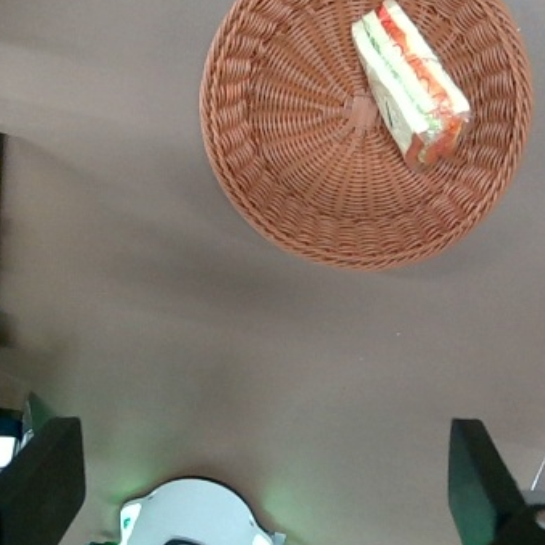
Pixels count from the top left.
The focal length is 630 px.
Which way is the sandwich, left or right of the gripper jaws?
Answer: Right
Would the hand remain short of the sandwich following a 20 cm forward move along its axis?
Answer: Yes
